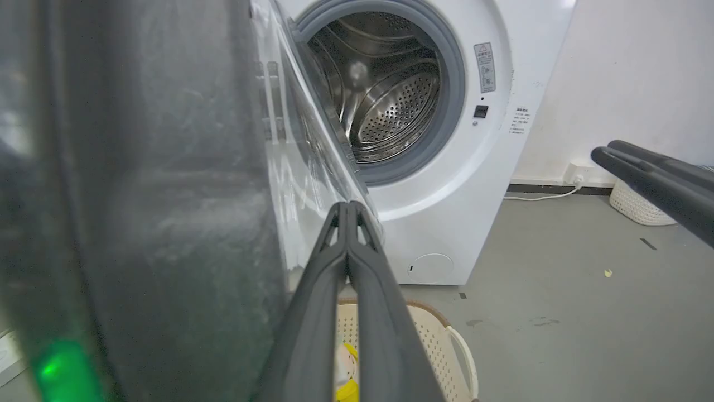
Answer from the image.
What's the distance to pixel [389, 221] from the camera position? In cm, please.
59.4 centimeters

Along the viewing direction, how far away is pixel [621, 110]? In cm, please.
100.8 centimeters

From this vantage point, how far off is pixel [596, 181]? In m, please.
1.173 meters

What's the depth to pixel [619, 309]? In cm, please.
70.6 centimeters

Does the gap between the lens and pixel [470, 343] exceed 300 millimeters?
yes

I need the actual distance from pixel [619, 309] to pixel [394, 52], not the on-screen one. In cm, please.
94.4 centimeters

